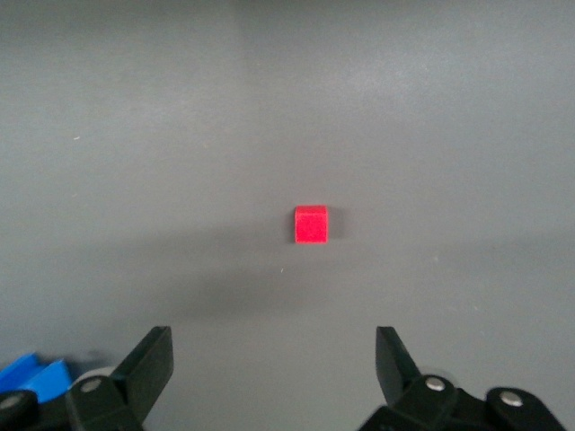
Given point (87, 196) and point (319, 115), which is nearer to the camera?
point (319, 115)

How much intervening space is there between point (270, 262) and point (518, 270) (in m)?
0.305

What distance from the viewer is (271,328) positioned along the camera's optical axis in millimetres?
456

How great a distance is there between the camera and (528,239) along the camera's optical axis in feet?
1.356

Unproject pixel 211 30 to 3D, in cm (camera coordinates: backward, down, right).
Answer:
(-37.6, -20.4, -8.5)

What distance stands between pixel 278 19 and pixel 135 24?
0.519 ft

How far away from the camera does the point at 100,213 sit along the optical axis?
0.430 meters

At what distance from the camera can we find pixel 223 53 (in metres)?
0.381

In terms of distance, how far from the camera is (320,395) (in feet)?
1.563

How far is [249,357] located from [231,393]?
64 mm

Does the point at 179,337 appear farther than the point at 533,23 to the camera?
Yes

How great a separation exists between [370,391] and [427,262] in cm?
19.7

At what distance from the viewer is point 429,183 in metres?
0.404

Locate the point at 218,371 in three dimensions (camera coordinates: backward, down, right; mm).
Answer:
(-474, 212, -97)

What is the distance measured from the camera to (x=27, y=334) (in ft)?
1.556

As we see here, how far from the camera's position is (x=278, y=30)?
37.3cm

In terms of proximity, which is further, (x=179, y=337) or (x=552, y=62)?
(x=179, y=337)

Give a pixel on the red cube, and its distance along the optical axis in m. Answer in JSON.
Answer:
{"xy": [312, 224], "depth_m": 0.388}
